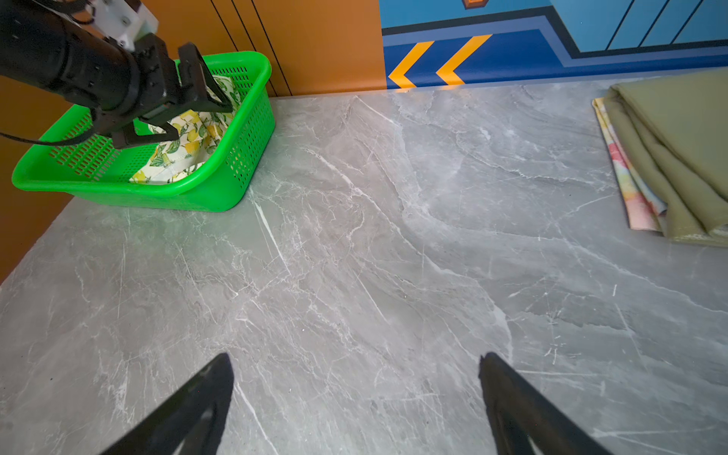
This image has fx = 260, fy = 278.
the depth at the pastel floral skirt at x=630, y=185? That's 0.273 m.
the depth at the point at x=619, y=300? That's 0.231 m.
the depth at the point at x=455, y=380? That's 0.227 m.
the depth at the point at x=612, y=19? That's 0.342 m.
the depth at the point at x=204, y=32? That's 0.466 m.
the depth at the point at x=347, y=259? That's 0.306 m.
